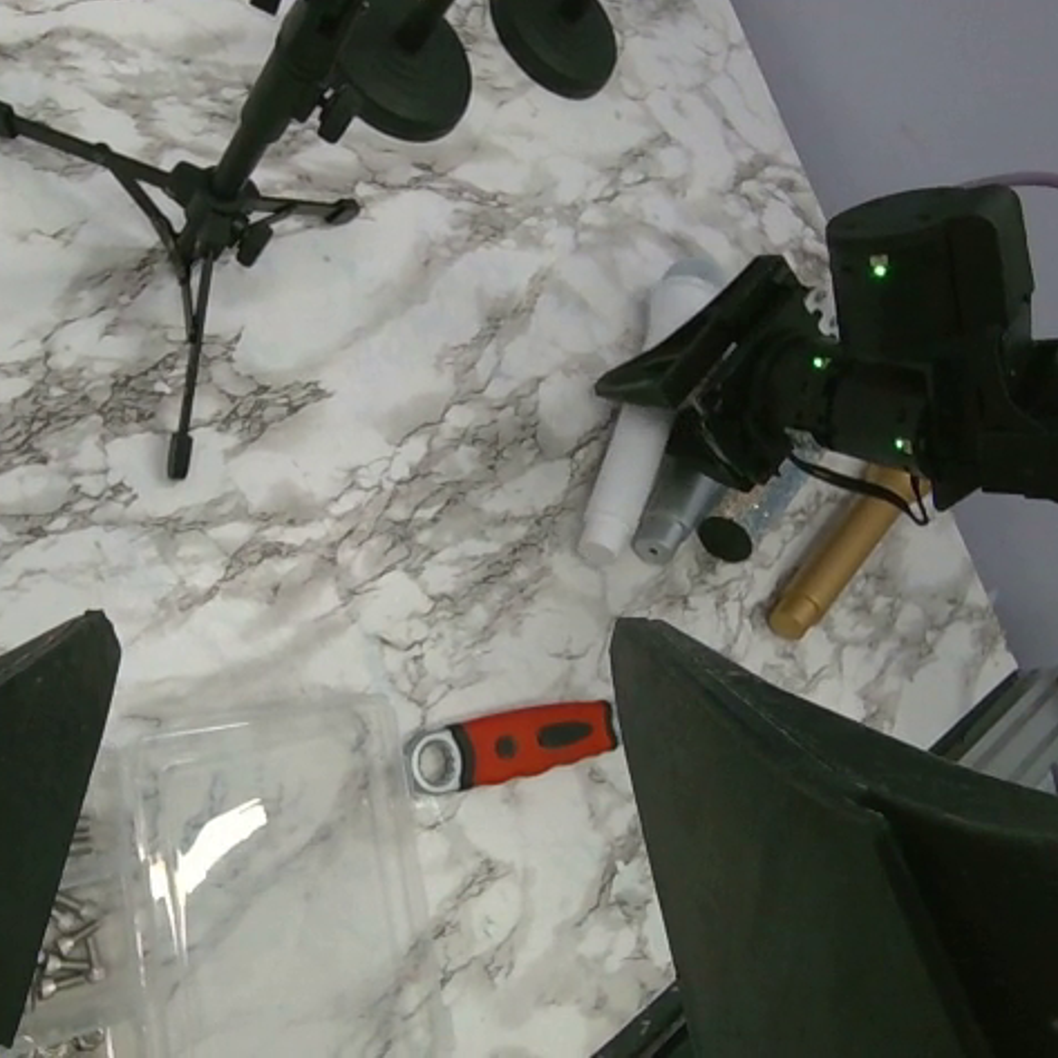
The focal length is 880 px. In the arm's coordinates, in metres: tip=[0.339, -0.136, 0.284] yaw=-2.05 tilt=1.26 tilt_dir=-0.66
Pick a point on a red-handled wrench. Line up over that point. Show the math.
Red-handled wrench: pixel (486, 750)
Going straight down, the gripper lands at: (83, 758)
Offset right in the image ≈ 0.195 m
Offset up in the image ≈ 0.011 m
Image right, in the arm's axes = (cos(yaw), sin(yaw)) = (cos(-2.05), sin(-2.05)) = (-0.461, -0.887)
Image up, in the arm's axes = (-sin(yaw), cos(yaw)) = (0.887, -0.461)
Move = offset right · image right + offset up · image up = 0.195 · (-0.461, -0.887) + 0.011 · (0.887, -0.461) = (-0.080, -0.178) m
New position = tip + move = (0.339, -0.136) + (-0.080, -0.178) = (0.259, -0.314) m
Length of the move = √((-0.080)² + (-0.178)²) = 0.195 m
Lined up to begin with (within 0.02 m)? 0.195 ≥ 0.02, so no
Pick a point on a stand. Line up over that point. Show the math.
Stand: pixel (229, 213)
Going straight down, the gripper lands at: (83, 758)
Offset right in the image ≈ 0.021 m
Offset up in the image ≈ 0.229 m
Image right, in the arm's axes = (cos(yaw), sin(yaw)) = (cos(-2.05), sin(-2.05)) = (-0.461, -0.887)
Image up, in the arm's axes = (-sin(yaw), cos(yaw)) = (0.887, -0.461)
Move = offset right · image right + offset up · image up = 0.021 · (-0.461, -0.887) + 0.229 · (0.887, -0.461) = (0.193, -0.124) m
New position = tip + move = (0.339, -0.136) + (0.193, -0.124) = (0.532, -0.260) m
Length of the move = √(0.193² + (-0.124)²) = 0.229 m
Lined up to begin with (within 0.02 m)? 0.229 ≥ 0.02, so no
